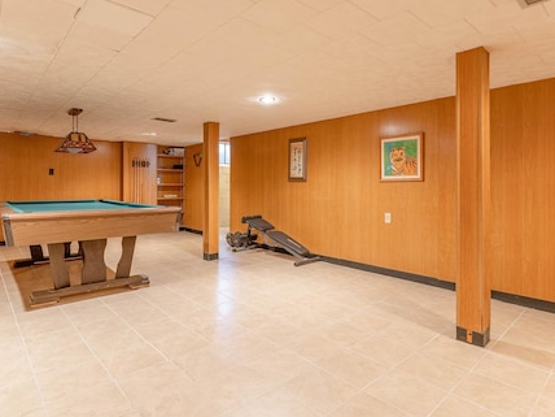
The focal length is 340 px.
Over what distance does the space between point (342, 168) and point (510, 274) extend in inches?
110

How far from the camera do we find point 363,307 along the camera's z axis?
3948 mm

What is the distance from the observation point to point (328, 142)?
604 cm

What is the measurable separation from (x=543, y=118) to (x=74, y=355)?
5131mm

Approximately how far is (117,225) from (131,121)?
115 inches

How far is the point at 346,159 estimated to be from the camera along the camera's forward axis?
5757 millimetres

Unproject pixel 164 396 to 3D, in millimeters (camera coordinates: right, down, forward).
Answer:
(-731, 1200, 2275)

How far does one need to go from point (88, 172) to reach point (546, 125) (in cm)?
946

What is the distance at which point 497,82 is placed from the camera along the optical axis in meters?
3.83

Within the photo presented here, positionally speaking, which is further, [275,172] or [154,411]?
[275,172]

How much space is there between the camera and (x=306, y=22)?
2.46 meters

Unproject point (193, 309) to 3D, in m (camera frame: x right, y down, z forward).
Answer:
(-0.92, 1.10, 3.82)

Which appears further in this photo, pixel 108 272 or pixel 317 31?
pixel 108 272

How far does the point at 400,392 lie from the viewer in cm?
234

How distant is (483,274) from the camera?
297 centimetres

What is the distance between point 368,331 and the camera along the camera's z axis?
3.29m

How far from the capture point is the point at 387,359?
110 inches

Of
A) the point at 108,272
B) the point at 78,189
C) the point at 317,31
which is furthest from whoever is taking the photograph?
the point at 78,189

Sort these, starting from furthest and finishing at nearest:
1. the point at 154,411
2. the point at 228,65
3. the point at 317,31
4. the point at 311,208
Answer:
the point at 311,208
the point at 228,65
the point at 317,31
the point at 154,411

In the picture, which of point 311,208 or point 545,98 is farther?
point 311,208

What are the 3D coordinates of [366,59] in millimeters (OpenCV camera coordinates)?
(852, -1440, 3181)

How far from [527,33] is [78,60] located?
3.94m

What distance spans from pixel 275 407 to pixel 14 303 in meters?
3.50
